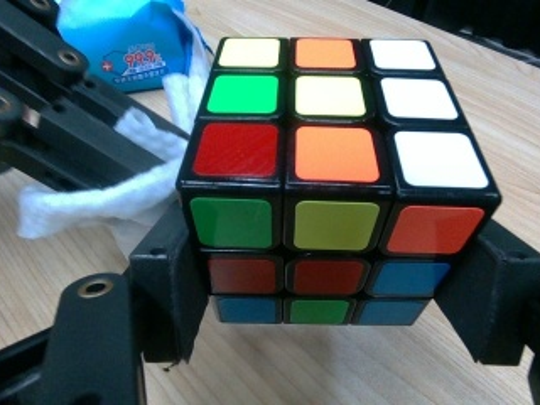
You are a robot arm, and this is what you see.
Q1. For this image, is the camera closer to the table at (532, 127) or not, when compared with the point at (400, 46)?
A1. No.

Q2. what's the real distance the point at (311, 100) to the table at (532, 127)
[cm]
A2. About 28.2 cm.

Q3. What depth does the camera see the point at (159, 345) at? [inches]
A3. About 2.9 in.

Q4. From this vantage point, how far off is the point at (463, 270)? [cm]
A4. About 7.7 cm.

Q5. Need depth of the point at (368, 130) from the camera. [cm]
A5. About 7.3 cm.

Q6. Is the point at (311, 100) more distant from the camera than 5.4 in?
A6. No.

